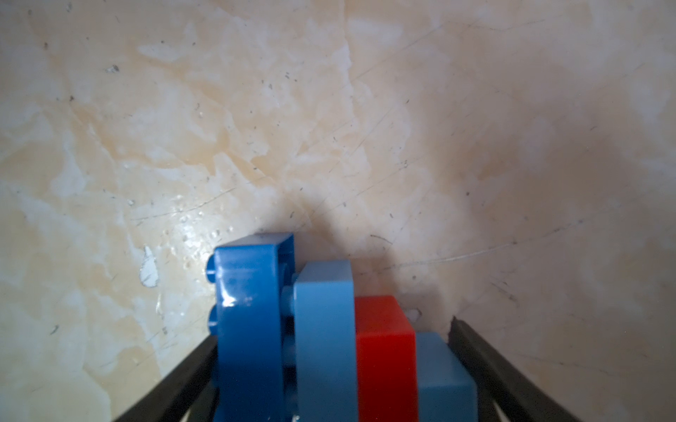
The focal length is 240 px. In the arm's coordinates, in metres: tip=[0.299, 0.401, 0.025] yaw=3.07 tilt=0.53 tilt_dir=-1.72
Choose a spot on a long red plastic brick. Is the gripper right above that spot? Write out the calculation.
Long red plastic brick: pixel (386, 334)
Spot straight below the gripper: (341, 342)
Error right in the picture ~ 0.012 m
Error up in the picture ~ 0.014 m
Picture right, in the arm's axes = (cos(yaw), sin(yaw)) = (cos(3.07), sin(3.07)) = (-0.997, 0.072)
Picture up, in the arm's axes = (-sin(yaw), cos(yaw)) = (-0.072, -0.997)
Move = error right * picture right + error up * picture up = 0.012 * (-0.997, 0.072) + 0.014 * (-0.072, -0.997) = (-0.013, -0.013) m
Goal = tip + move = (0.299, 0.401) + (-0.013, -0.013) = (0.286, 0.388) m
Distance to move = sqrt((-0.013)**2 + (-0.013)**2) = 0.018 m
Lined up (within 0.02 m)? 0.018 < 0.02, so yes
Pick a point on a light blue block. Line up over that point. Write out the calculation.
Light blue block: pixel (322, 287)
Spot straight below the gripper: (341, 342)
Error right in the picture ~ -0.007 m
Error up in the picture ~ 0.027 m
Picture right, in the arm's axes = (cos(yaw), sin(yaw)) = (cos(3.07), sin(3.07)) = (-0.997, 0.072)
Picture up, in the arm's axes = (-sin(yaw), cos(yaw)) = (-0.072, -0.997)
Move = error right * picture right + error up * picture up = -0.007 * (-0.997, 0.072) + 0.027 * (-0.072, -0.997) = (0.005, -0.027) m
Goal = tip + move = (0.299, 0.401) + (0.005, -0.027) = (0.304, 0.374) m
Distance to move = sqrt(0.005**2 + (-0.027)**2) = 0.027 m
Lined up before moving (within 0.02 m)? 0.027 >= 0.02, so no
